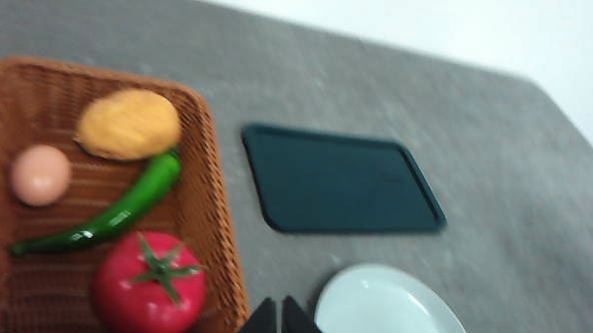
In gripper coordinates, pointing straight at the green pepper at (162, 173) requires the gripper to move down.
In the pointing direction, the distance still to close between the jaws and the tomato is 16.6 cm.
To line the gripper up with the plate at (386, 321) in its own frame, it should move 11.0 cm to the right and 21.2 cm down.
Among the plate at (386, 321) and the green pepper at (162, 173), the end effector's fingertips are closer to the green pepper.
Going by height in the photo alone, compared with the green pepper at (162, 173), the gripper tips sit lower.
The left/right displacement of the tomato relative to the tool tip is 9.1 cm to the left.
